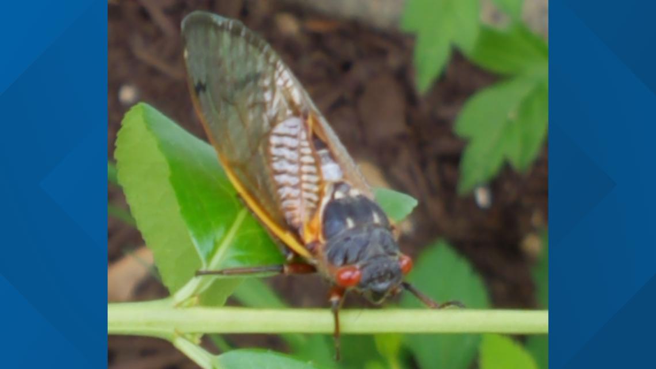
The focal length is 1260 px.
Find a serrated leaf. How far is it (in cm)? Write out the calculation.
Location: (183, 201)
Opposite edges: (125, 117), (233, 284)
Apparent span = sqrt((233 - 125)^2 + (284 - 117)^2) = 199 px
True span: about 1.9 cm
Depth = focal length * true span / apparent span = 1260 * 1.9 / 199 = 12.0 cm
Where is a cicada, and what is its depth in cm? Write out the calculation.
Location: (289, 166)
Opposite edges: (190, 14), (381, 300)
Apparent span = sqrt((381 - 190)^2 + (300 - 14)^2) = 344 px
True span: about 3.6 cm
Depth = focal length * true span / apparent span = 1260 * 3.6 / 344 = 13.2 cm
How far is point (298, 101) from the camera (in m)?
0.14
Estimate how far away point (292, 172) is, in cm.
13.2
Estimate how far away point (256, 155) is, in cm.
13.0
